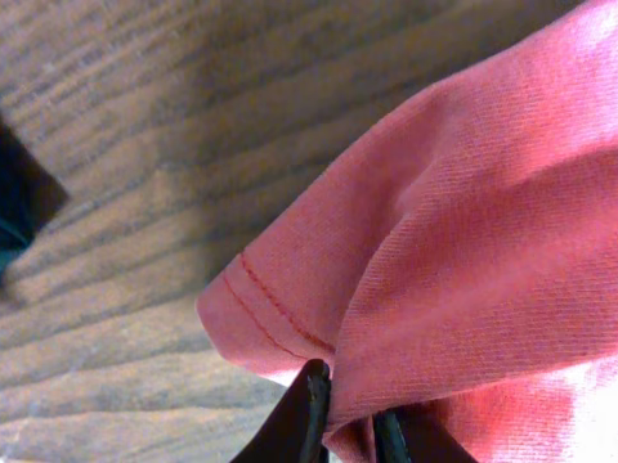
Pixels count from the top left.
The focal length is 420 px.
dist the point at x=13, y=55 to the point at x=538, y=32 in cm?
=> Going straight from the point at x=13, y=55 to the point at x=538, y=32 covers 13.0 centimetres.
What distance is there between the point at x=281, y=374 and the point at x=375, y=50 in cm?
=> The 3D distance between the point at x=281, y=374 and the point at x=375, y=50 comes to 8.2 centimetres.
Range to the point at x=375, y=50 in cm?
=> From where the picture was taken, the point at x=375, y=50 is about 9.1 centimetres away.
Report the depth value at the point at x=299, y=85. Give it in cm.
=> The camera is separated from the point at x=299, y=85 by 9.8 centimetres.
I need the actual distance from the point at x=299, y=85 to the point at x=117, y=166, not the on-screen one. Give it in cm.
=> distance from the point at x=299, y=85 to the point at x=117, y=166 is roughly 5.5 centimetres
